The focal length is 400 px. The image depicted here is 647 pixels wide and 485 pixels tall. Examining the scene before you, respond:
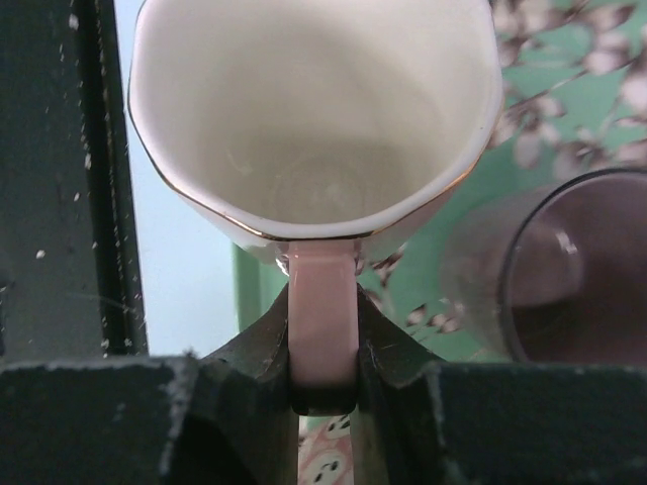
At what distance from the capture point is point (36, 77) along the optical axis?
215 mm

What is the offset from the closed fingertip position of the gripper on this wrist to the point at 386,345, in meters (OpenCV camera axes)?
(0.014, 0.005, -0.063)

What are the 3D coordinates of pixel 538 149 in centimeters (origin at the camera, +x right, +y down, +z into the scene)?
(11.9, -5.4, 22.2)

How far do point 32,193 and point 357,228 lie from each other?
0.720 feet

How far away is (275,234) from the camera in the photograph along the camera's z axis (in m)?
0.081

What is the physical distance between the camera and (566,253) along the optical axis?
0.732 feet

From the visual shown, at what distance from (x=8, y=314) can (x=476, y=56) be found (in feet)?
0.858

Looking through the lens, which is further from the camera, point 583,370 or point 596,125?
point 596,125

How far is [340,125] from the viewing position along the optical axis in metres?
0.142

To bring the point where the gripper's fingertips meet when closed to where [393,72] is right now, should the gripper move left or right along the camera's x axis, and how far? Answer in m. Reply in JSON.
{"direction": "right", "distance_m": 0.021}

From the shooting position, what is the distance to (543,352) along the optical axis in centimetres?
21.6

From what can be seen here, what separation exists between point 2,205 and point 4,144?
33 mm

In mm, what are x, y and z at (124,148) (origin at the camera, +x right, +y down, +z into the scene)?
(-115, -55, 222)

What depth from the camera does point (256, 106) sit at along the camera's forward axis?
128 mm

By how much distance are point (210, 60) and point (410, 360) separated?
0.307 ft

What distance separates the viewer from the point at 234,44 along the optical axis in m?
0.112

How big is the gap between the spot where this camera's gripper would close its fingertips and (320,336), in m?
0.062

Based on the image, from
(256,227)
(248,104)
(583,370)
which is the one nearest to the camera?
(583,370)

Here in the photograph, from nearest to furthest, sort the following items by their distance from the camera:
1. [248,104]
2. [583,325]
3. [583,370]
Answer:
[583,370], [248,104], [583,325]

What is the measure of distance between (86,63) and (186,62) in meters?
0.163

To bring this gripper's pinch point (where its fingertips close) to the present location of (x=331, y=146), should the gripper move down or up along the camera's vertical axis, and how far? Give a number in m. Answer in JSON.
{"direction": "up", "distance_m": 0.054}

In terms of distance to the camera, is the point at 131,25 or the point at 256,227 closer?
the point at 256,227

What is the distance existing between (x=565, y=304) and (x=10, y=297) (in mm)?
310

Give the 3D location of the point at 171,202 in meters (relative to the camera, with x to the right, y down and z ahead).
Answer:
(-0.088, -0.024, 0.222)

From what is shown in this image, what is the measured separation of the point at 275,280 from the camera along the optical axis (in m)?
0.221

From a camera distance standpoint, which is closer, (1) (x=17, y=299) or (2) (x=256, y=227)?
(2) (x=256, y=227)

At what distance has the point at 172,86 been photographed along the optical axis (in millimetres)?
97
